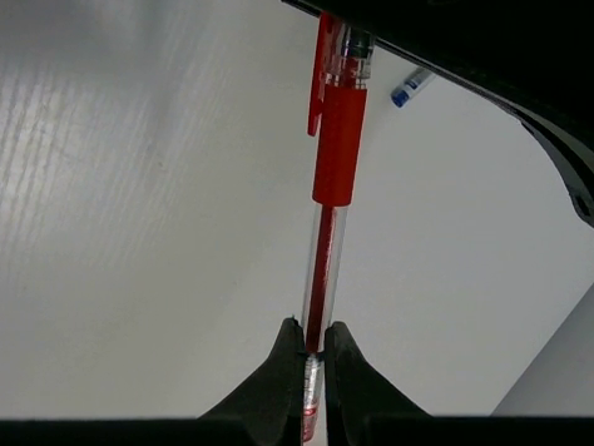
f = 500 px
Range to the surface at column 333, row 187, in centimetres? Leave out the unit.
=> 12.1
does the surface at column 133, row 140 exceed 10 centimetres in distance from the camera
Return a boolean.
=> True
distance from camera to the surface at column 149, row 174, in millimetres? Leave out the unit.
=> 258
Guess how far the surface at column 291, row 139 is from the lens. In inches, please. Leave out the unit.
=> 11.3
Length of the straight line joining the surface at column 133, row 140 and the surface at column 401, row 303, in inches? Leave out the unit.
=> 10.6
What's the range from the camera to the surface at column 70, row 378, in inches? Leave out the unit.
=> 11.8
